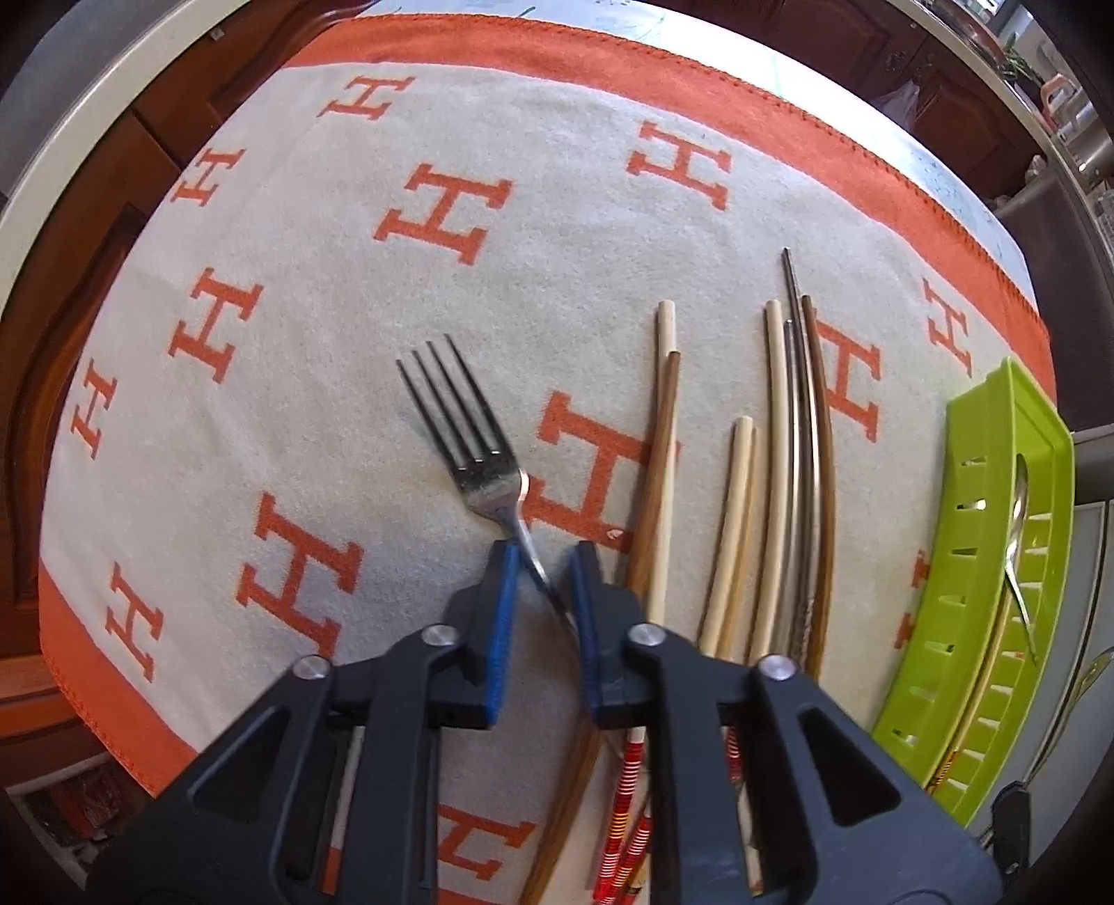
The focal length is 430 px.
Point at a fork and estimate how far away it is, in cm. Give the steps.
Location: (485, 469)
Opposite edges: (465, 501), (522, 470)
Size in pixels = sqrt((522 - 465)^2 + (501 - 470)^2) = 65 px
Physical size ≈ 2.0 cm
Distance = focal length * physical size / size in pixels = 430 * 2.0 / 65 = 13.2 cm
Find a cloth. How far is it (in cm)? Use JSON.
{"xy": [253, 500], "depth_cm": 12.8}
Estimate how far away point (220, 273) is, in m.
0.14
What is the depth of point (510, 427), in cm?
13.5
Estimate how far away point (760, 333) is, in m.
0.14
